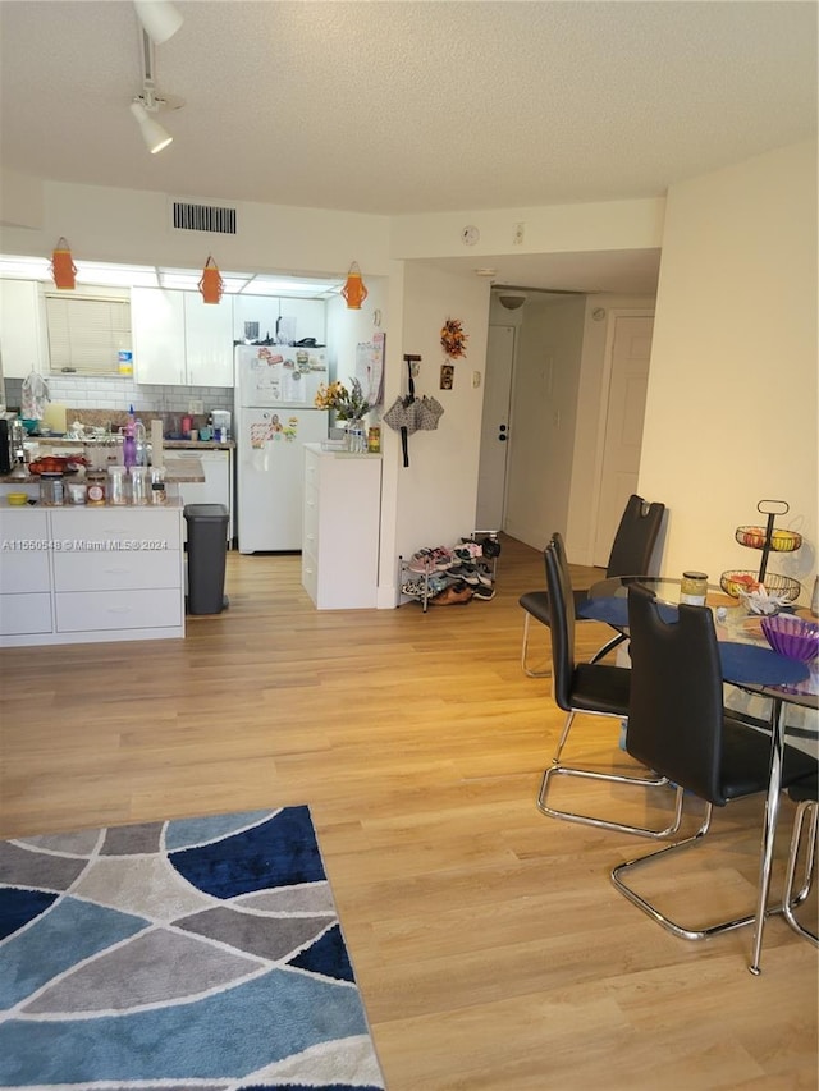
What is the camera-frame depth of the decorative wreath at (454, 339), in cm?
506.6
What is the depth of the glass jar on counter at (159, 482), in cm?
436.3
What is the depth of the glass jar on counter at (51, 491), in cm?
414.8
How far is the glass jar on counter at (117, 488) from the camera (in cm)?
427.0
